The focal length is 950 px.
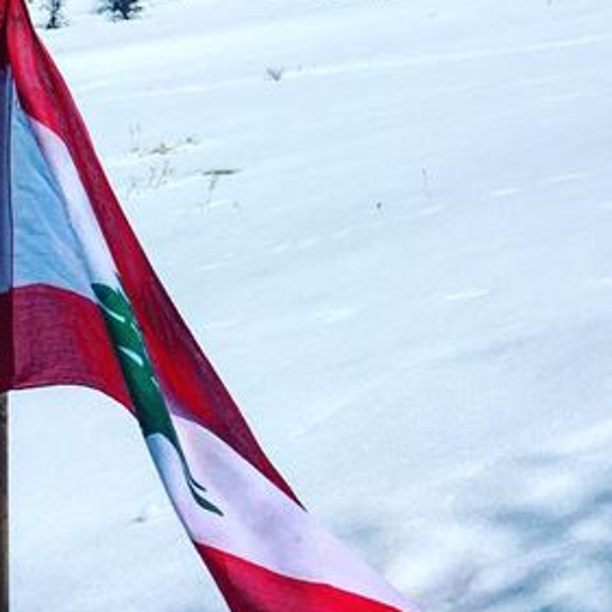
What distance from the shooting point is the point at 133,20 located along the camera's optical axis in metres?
11.4

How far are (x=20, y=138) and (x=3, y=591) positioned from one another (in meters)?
0.69

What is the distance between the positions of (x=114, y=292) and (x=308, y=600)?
17.1 inches

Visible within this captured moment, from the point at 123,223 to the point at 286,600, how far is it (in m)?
0.52

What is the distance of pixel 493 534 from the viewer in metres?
1.56

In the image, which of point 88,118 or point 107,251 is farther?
point 88,118

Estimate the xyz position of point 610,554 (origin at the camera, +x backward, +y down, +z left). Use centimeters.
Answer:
(-143, 33, -40)

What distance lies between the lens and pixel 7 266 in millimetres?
1338

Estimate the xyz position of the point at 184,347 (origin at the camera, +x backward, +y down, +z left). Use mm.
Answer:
(-1297, 54, 167)

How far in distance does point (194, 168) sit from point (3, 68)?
4126 mm

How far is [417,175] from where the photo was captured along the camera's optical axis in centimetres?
446

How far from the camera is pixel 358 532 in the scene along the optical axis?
5.38ft

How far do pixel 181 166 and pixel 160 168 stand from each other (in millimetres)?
130

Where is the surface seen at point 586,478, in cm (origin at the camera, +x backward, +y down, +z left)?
(-165, 26, -44)

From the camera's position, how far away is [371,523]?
1.65 meters

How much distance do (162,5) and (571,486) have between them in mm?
11601

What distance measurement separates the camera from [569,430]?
1.83 m

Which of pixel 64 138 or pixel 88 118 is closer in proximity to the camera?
pixel 64 138

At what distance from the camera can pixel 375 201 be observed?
13.5 feet

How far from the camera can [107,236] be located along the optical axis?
1.30 metres
